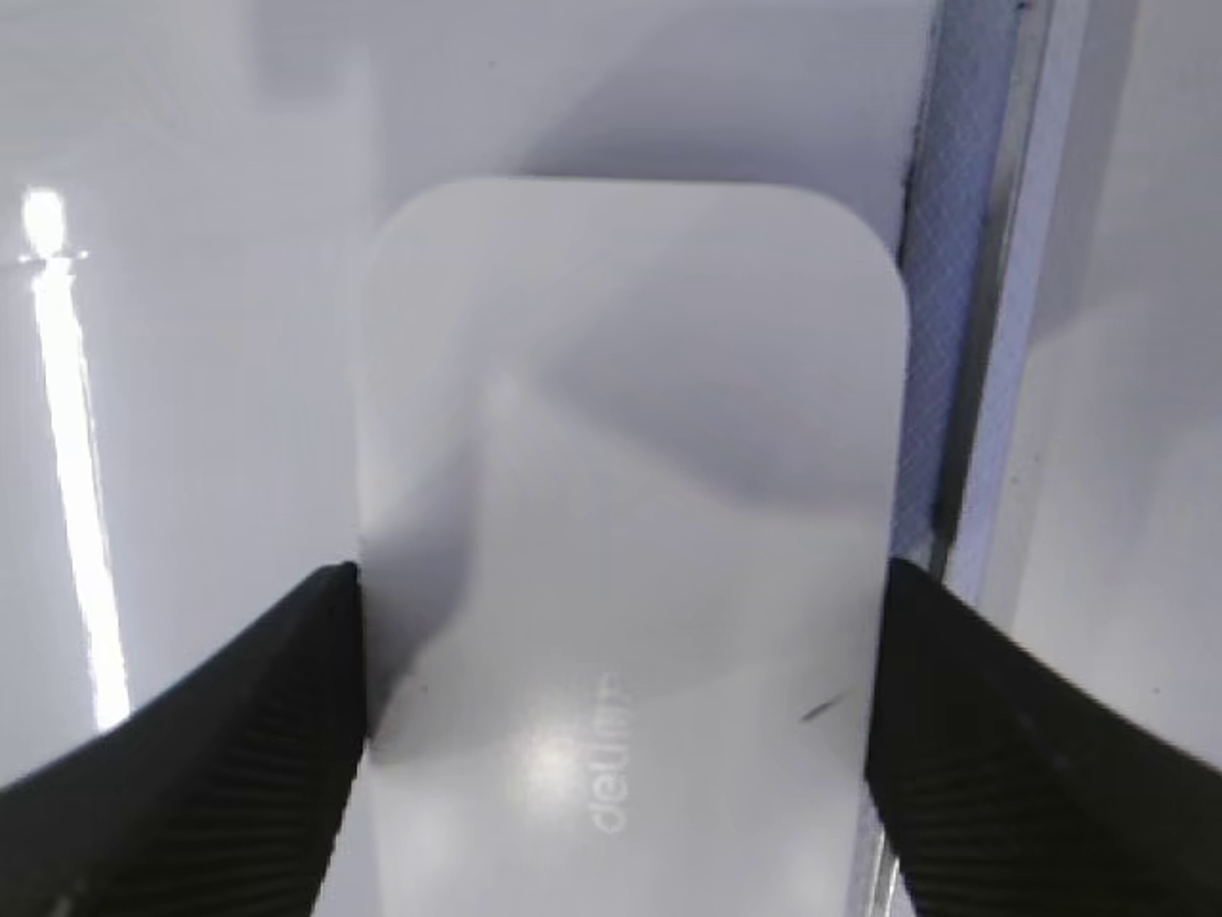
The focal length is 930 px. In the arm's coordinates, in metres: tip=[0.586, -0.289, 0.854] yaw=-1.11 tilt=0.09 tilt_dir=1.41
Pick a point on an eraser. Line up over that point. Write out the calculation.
Eraser: at (631, 480)
Spot straight below the gripper: (606, 619)
Offset right in the image ~ 0.003 m
Offset up in the image ~ 0.024 m
Image right, in the arm's axes = (cos(yaw), sin(yaw)) = (cos(-1.11), sin(-1.11)) = (0.445, -0.896)
Image up, in the arm's axes = (-sin(yaw), cos(yaw)) = (0.896, 0.445)
Move = offset right * image right + offset up * image up = 0.003 * (0.445, -0.896) + 0.024 * (0.896, 0.445) = (0.023, 0.008) m
Goal = tip + move = (0.586, -0.289) + (0.023, 0.008) = (0.609, -0.281) m
Length of the move = sqrt(0.023**2 + 0.008**2) = 0.024 m
Lined up to begin with (within 0.02 m)? 0.024 >= 0.02, so no
